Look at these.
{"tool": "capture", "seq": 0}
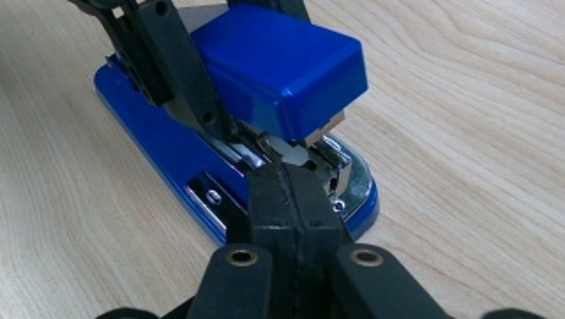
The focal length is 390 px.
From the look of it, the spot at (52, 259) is 13 cm from the camera.
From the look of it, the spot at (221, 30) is 9 cm from the camera.
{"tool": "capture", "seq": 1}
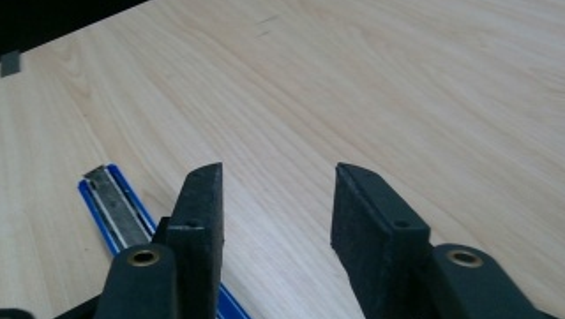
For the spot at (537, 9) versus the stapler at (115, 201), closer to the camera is the stapler at (115, 201).
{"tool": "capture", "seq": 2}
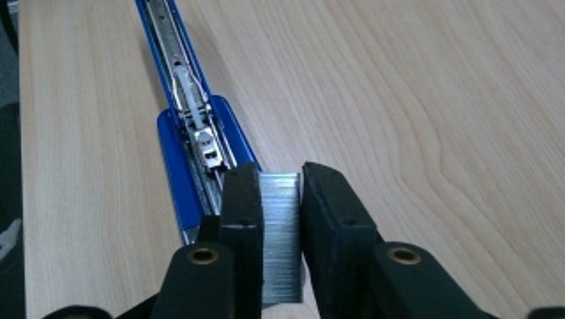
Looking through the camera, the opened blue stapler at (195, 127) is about 21 cm away.
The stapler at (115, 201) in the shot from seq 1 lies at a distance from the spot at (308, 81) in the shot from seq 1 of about 18 cm.
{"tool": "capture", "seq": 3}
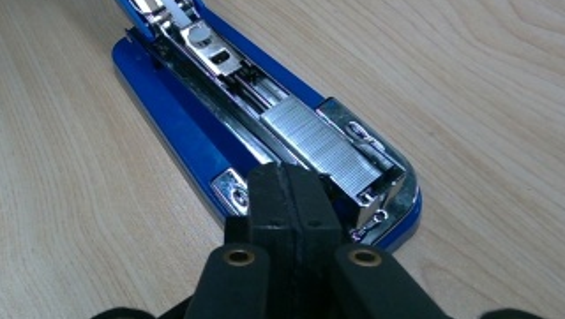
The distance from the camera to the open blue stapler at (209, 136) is 13 cm.
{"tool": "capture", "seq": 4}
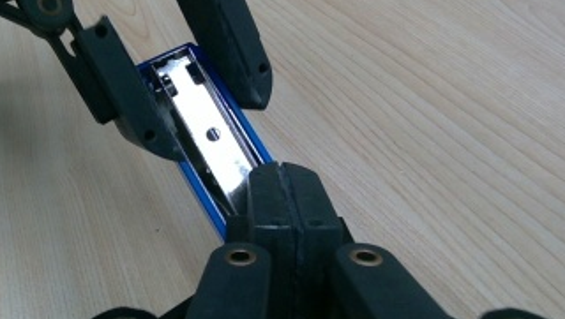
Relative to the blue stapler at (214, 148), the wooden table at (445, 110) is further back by 11 cm.
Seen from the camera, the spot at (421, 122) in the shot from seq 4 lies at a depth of 21 cm.
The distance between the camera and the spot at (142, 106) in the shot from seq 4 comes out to 10 cm.
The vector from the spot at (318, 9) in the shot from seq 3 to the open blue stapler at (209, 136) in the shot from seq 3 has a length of 9 cm.
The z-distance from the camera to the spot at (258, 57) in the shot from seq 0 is 8 cm.
